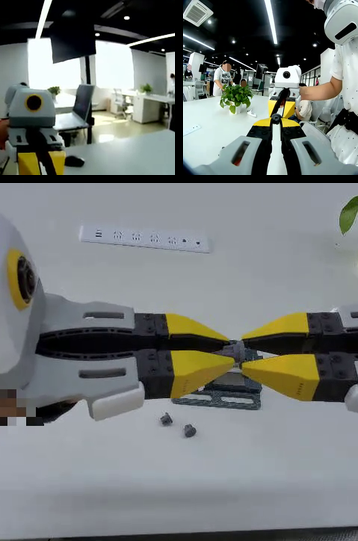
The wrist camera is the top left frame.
the spot at pixel (47,51) camera range	14 ft
measured distance the spot at pixel (72,69) to the spot at pixel (136,171)	14 ft
lens-to-spot at pixel (58,99) distance	10 ft
the spot at pixel (136,171) depth from viewpoint	2 ft
